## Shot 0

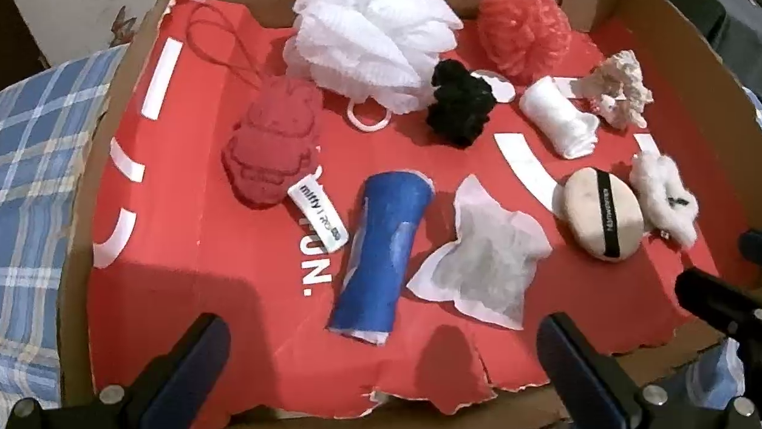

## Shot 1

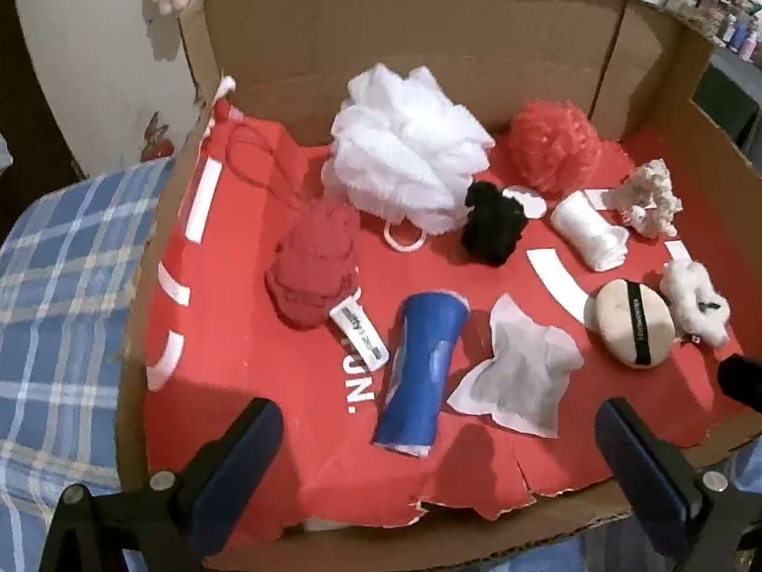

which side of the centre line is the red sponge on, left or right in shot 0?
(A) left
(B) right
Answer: (B) right
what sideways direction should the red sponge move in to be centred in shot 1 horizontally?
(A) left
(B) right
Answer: (A) left
